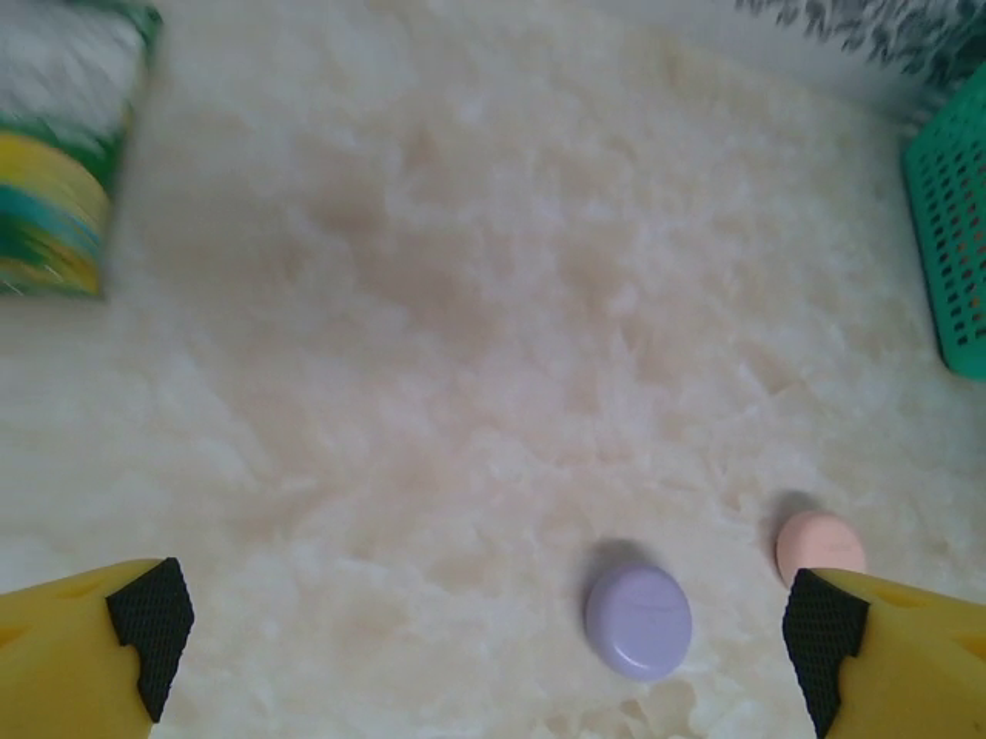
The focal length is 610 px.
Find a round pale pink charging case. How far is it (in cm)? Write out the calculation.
Position in the image: (817, 539)
Edges: (777, 552), (858, 537)
Apparent size = √((858 − 777)² + (552 − 537)²) = 82 px
Actual size ≈ 4.5 cm
Distance from the camera = focal length × actual size / apparent size = 610 × 4.5 / 82 = 33.5 cm
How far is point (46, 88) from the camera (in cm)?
24.1
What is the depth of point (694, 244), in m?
0.369
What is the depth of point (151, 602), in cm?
8.5
